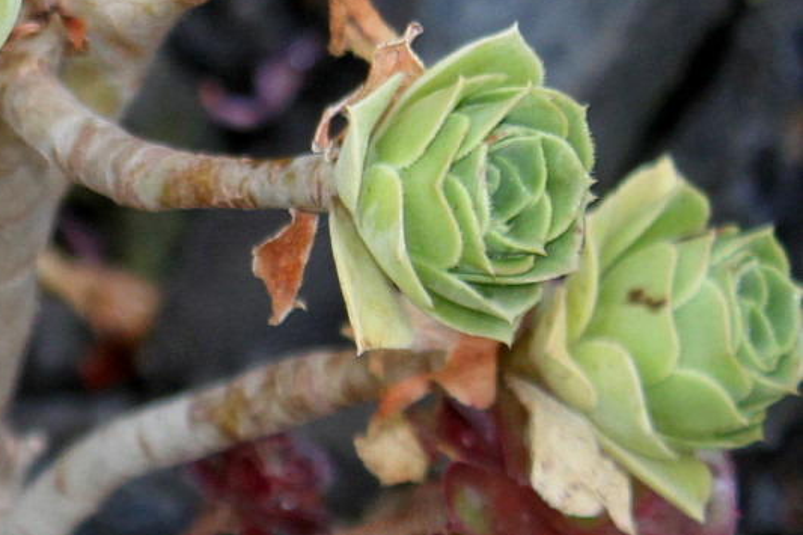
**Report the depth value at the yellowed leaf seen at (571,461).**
Seen from the camera, the yellowed leaf seen at (571,461) lies at a depth of 18.0 inches.

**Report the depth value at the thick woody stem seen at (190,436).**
Seen from the camera, the thick woody stem seen at (190,436) lies at a depth of 20.4 inches.

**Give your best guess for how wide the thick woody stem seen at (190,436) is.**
For the thick woody stem seen at (190,436), the width is 0.6 inches.

